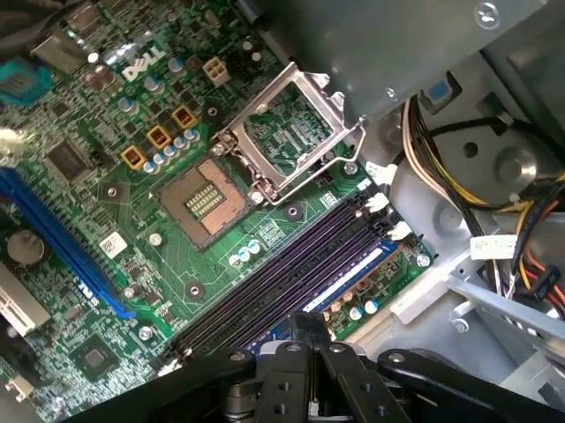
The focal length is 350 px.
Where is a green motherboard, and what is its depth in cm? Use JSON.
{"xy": [91, 158], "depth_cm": 19.7}
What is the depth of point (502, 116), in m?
0.216
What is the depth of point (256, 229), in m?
0.207
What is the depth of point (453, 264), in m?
0.221
